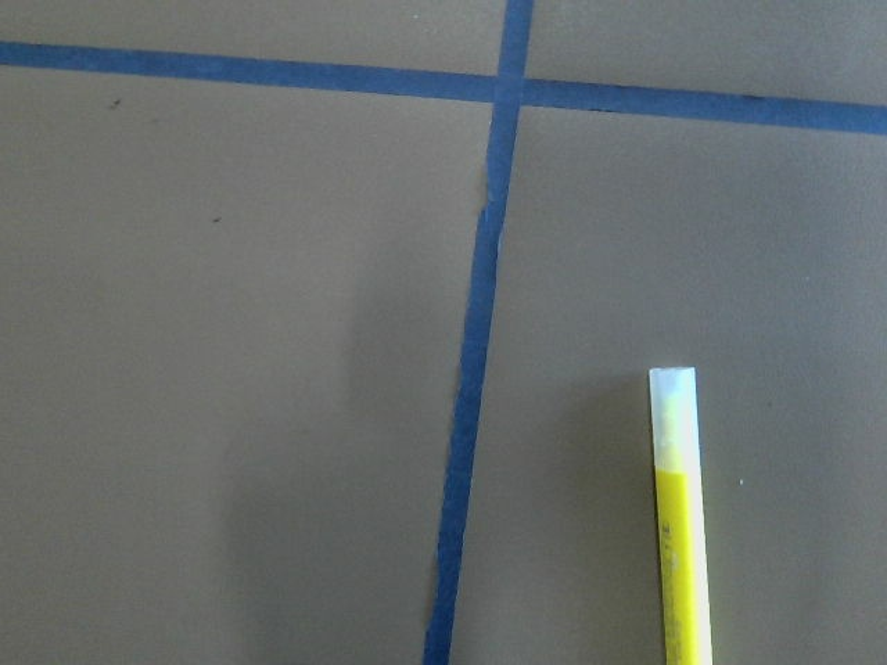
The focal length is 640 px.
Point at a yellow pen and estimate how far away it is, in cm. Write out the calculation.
Location: (678, 527)
Opposite edges: (658, 518), (703, 515)
Size in pixels = sqrt((703 - 658)^2 + (518 - 515)^2) = 45 px
True size: about 1.6 cm
Distance from the camera = focal length * true size / size in pixels = 640 * 1.6 / 45 = 22.8 cm
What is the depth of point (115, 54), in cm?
26.1
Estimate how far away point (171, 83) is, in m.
0.259
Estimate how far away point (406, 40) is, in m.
0.248
